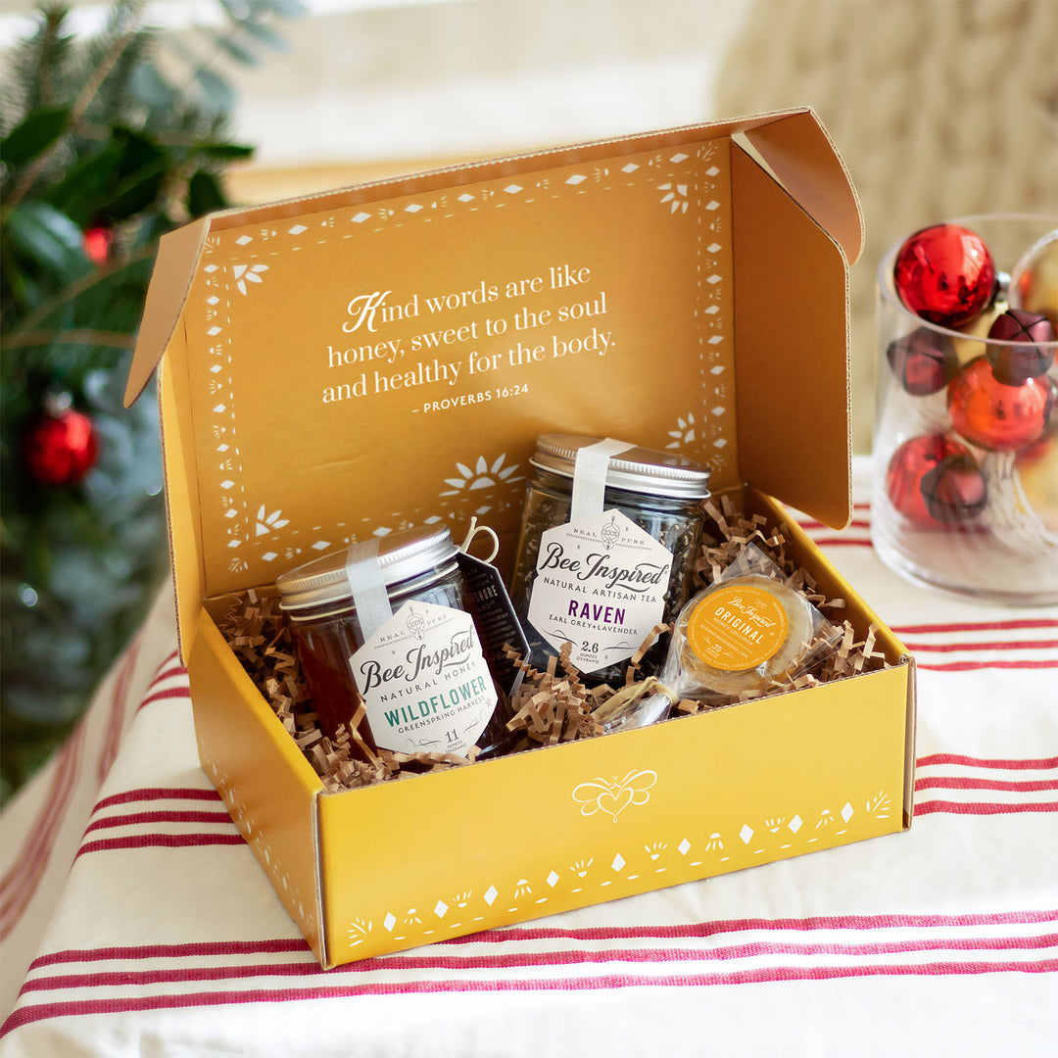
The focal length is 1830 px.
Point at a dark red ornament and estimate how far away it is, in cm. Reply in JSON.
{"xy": [944, 274], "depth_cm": 78.9}
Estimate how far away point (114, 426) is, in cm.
101.8
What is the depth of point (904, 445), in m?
0.832
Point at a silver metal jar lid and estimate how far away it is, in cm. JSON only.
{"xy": [392, 562], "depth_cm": 68.2}
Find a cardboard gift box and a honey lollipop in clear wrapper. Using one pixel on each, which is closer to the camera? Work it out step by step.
Cardboard gift box: at (451, 426), depth ≈ 77.0 cm
Honey lollipop in clear wrapper: at (735, 644), depth ≈ 69.9 cm
Depths: 69.9 < 77.0
Answer: honey lollipop in clear wrapper
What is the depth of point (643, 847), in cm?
67.1
